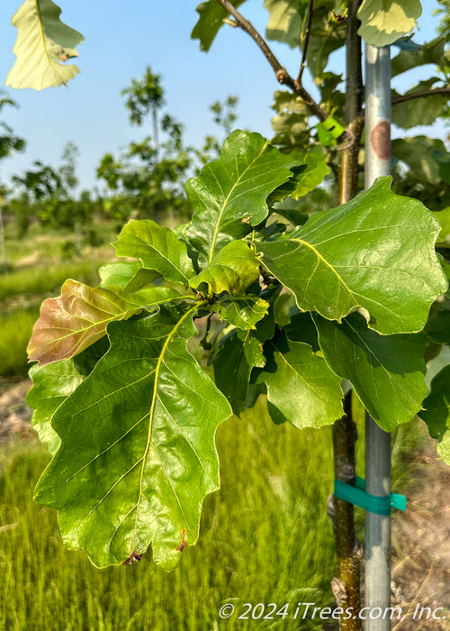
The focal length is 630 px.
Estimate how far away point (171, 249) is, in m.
0.467
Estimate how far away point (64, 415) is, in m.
0.381
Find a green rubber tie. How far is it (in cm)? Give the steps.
Location: (367, 498)
Endpoints: (335, 488), (405, 508)
Size in the image = sqrt((405 - 335)**2 + (508 - 488)**2) = 73 px
Actual size ~ 6.8 cm
Distance = focal length * actual size / size in the image = 630 * 6.8 / 73 = 58.7 cm
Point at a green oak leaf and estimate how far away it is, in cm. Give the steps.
Location: (137, 445)
Endpoints: (108, 564), (171, 308)
Size in the image = sqrt((171 - 108)**2 + (564 - 308)**2) = 264 px
Actual size ~ 16.4 cm
Distance = focal length * actual size / size in the image = 630 * 16.4 / 264 = 39.1 cm
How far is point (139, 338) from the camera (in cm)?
41.3
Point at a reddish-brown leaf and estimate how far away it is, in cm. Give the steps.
Location: (76, 320)
Endpoints: (27, 349), (129, 294)
Size in the image = sqrt((129 - 27)**2 + (349 - 294)**2) = 116 px
Actual size ~ 7.8 cm
Distance = focal length * actual size / size in the image = 630 * 7.8 / 116 = 42.4 cm
